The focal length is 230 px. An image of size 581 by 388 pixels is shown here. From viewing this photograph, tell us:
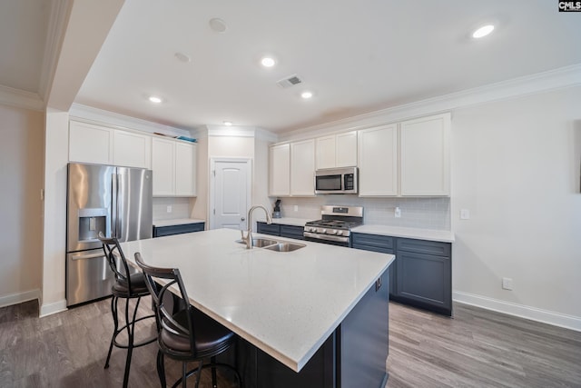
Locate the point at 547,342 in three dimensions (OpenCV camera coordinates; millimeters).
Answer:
(2354, 1353, 2074)

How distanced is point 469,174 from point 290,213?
2.99 meters

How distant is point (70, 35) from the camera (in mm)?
1444

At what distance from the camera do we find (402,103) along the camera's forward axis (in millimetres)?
3127

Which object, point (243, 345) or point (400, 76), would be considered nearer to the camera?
point (243, 345)

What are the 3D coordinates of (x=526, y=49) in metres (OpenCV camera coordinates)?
(2.08, -1.27, 1.99)

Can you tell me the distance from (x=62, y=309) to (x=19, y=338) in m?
0.54

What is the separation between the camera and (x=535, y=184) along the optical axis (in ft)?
8.12

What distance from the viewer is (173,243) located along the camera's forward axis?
2.16 meters

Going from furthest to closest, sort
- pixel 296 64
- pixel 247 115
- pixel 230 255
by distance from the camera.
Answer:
pixel 247 115, pixel 296 64, pixel 230 255

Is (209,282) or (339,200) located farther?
(339,200)

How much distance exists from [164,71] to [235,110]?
3.88 feet

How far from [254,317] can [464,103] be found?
11.2ft

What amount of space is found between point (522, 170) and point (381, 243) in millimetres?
1720

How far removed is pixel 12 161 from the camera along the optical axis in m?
2.84

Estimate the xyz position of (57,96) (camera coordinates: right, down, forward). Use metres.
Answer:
(-2.42, -1.01, 2.36)

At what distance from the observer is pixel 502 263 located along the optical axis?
2.63 m

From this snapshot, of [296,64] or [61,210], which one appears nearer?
[296,64]

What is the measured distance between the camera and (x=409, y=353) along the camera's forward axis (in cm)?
195

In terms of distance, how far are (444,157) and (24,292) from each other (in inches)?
219

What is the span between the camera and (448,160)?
9.03ft

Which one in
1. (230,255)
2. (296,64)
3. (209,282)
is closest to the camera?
(209,282)

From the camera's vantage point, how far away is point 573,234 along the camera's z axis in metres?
2.30
